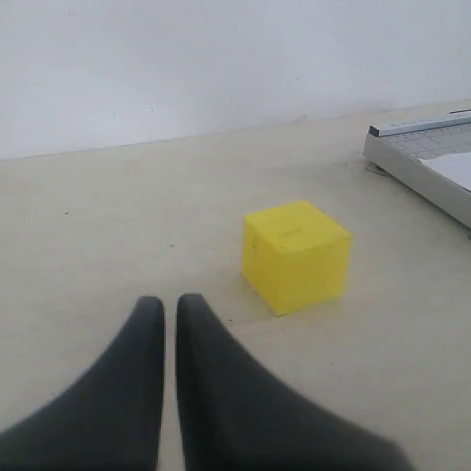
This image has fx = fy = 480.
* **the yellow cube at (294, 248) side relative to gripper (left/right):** right
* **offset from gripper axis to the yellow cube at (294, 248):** 100 millimetres right, 78 millimetres down
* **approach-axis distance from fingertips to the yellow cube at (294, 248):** 227 millimetres
